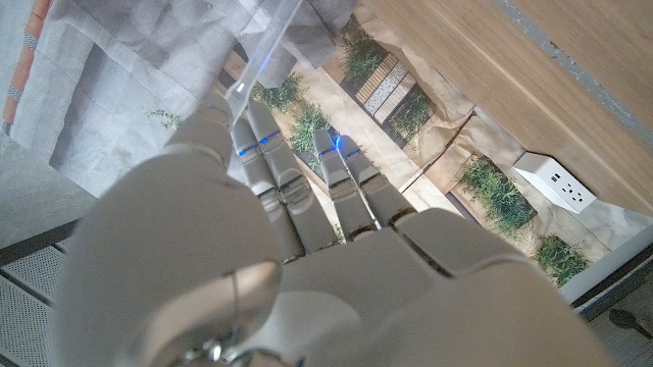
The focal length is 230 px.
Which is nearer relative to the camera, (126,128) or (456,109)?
(456,109)

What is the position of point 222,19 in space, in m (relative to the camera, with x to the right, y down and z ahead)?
(-0.236, -0.373, 0.549)

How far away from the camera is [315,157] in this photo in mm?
585

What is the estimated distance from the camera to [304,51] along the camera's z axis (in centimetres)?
52.7

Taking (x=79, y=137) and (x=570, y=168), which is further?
(x=79, y=137)

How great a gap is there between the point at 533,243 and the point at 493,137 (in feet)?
0.911

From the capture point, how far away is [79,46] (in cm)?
58.3

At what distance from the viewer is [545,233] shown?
0.579 m

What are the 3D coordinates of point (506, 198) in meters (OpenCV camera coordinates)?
(0.461, 0.022, 0.568)

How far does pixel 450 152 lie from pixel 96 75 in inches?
35.91

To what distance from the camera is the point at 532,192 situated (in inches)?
21.97

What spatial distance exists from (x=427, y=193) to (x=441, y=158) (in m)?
0.083

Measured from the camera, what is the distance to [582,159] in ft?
1.360

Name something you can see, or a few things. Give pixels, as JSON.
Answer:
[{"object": "clear pipette", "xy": [267, 46]}]

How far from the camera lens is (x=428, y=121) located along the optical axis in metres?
0.536

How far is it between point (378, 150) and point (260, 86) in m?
0.318

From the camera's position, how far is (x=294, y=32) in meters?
0.542

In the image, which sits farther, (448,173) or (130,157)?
(130,157)
